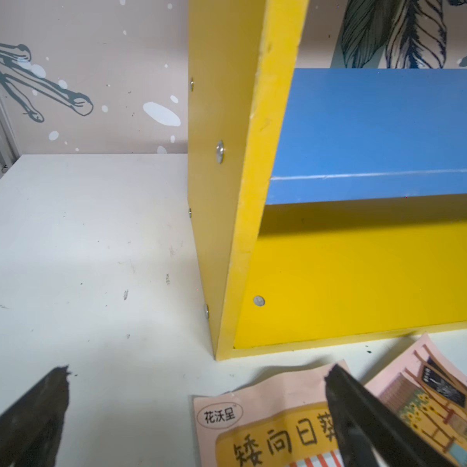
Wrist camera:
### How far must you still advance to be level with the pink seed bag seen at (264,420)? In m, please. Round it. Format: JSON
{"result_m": 0.03}

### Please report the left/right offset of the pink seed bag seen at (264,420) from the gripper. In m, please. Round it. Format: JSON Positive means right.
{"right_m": 0.04}

